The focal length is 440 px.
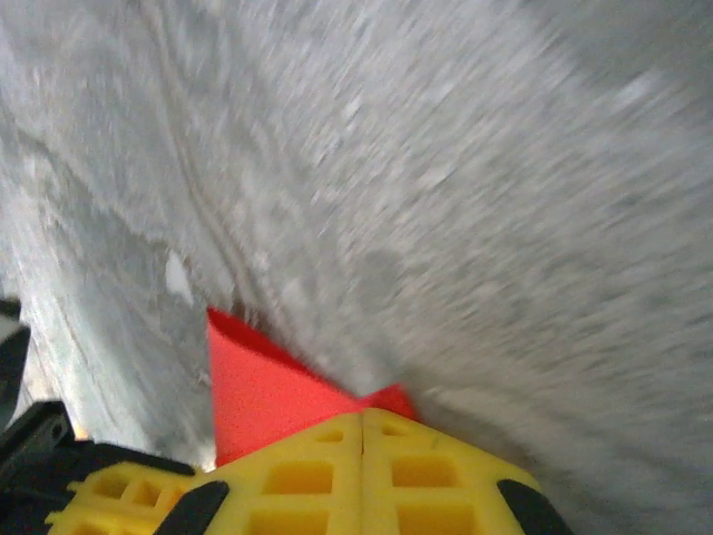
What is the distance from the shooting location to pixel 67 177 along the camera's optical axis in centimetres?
23.5

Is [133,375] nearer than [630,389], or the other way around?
[630,389]

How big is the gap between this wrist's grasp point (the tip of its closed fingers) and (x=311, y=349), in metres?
0.024

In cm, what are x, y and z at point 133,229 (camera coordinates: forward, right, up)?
(17.8, -9.3, 1.6)

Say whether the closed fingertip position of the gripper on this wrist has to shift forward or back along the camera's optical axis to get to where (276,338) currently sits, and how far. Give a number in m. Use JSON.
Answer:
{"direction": "forward", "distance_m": 0.023}

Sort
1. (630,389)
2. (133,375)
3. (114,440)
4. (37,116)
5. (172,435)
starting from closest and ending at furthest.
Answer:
(630,389) < (172,435) < (133,375) < (37,116) < (114,440)

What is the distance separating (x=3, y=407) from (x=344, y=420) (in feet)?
0.416

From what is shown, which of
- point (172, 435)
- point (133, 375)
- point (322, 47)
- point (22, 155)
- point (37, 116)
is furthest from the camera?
point (22, 155)

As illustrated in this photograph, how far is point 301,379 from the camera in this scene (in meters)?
0.107

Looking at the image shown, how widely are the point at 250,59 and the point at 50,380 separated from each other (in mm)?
449

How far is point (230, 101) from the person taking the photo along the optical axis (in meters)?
0.111

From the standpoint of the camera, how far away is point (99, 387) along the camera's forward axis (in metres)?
0.276

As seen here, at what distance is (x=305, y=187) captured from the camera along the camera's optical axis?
96 millimetres

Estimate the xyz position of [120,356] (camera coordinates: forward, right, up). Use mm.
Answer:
(228, -125, -47)

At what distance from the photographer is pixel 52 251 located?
29.7cm

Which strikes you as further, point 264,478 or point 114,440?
point 114,440

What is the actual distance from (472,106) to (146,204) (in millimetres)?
137

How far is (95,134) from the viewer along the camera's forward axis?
7.45 inches

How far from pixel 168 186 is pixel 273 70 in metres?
0.069

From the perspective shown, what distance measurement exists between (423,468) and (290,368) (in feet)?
0.156

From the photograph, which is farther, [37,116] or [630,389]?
[37,116]

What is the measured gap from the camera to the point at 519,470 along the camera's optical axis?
66mm

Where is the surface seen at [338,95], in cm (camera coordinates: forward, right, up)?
(8.4, -0.4, 3.4)

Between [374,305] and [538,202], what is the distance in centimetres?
3.9

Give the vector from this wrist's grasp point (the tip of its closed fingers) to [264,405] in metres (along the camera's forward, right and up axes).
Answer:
(0.027, -0.027, -0.003)

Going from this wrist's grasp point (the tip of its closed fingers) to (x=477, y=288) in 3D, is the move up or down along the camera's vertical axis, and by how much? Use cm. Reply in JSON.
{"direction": "up", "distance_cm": 3.2}

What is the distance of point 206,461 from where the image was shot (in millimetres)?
171
